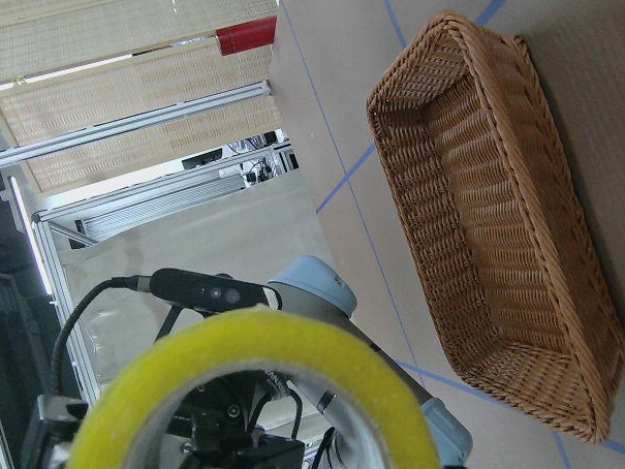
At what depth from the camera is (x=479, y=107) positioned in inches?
17.07

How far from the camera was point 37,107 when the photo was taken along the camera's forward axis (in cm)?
166.6

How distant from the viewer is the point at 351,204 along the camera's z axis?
3.196 feet

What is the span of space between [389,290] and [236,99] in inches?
29.39

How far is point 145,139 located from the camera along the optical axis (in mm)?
1833

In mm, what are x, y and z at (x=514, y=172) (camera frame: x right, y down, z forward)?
(142, -44, 332)

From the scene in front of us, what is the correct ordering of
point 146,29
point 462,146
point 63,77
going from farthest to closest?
point 146,29 > point 63,77 > point 462,146

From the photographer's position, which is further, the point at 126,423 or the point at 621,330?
the point at 621,330

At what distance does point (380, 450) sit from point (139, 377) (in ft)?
0.20

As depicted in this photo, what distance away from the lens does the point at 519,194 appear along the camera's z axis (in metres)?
0.34

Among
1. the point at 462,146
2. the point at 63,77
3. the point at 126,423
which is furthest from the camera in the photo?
the point at 63,77

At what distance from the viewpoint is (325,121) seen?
3.147ft

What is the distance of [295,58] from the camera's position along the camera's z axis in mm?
1020

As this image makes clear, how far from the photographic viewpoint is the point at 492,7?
0.40 metres

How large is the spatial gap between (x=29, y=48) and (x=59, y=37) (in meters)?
0.11

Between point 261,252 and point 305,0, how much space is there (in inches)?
45.98

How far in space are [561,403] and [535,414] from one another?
2.5 centimetres

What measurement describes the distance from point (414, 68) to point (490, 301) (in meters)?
0.27

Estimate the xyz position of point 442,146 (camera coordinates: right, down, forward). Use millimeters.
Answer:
(144, -98, 526)

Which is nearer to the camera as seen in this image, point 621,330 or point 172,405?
point 172,405

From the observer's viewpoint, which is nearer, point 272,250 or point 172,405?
point 172,405

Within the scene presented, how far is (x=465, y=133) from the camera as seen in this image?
47.3 centimetres

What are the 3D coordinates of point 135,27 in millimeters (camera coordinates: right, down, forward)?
(-668, -784, 1796)
